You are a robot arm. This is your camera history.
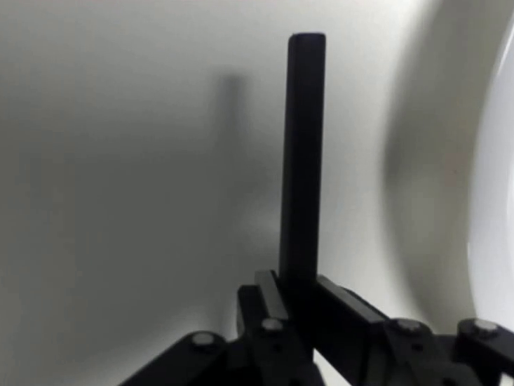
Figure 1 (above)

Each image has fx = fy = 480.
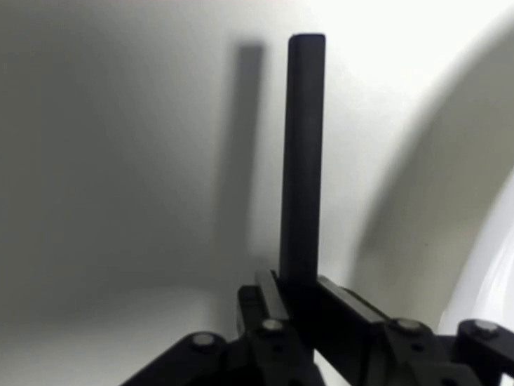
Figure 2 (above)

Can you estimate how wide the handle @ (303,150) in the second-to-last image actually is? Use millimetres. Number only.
11

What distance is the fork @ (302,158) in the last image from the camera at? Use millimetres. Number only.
144

